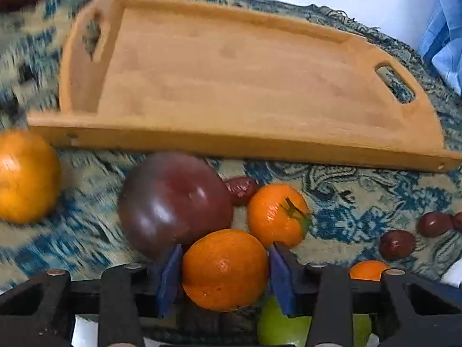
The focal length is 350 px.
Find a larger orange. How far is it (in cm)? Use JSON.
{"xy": [224, 268], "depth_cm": 13.1}
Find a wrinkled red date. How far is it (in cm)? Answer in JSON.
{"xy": [243, 187], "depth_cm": 22.3}
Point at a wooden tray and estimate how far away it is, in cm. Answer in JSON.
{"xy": [177, 74], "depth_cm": 30.5}
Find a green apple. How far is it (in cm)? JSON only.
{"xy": [277, 328], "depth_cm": 14.7}
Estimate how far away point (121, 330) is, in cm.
6.8
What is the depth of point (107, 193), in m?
0.211
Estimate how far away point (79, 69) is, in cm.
24.5
